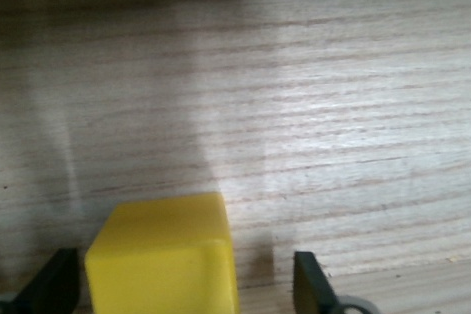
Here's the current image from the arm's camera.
The gap between the jaw tips and the yellow block is about 3.9 cm.
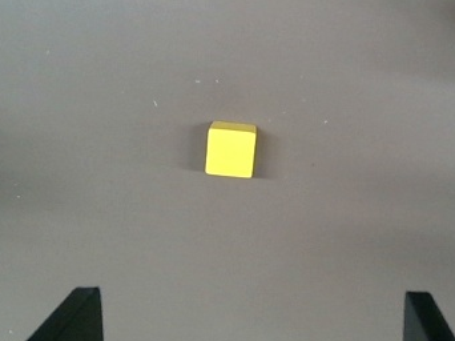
The gap between the jaw tips and the yellow block is about 36.5 cm.
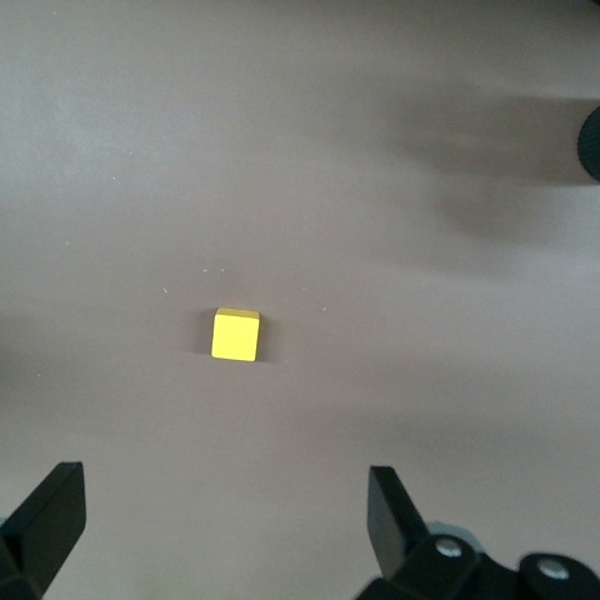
The gap between the jaw tips and the yellow block is about 36.2 cm.
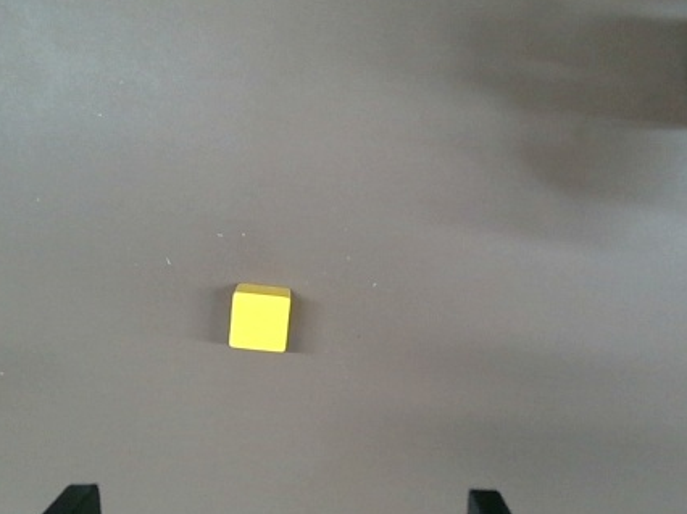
The gap between the jaw tips and the yellow block is about 36.5 cm.
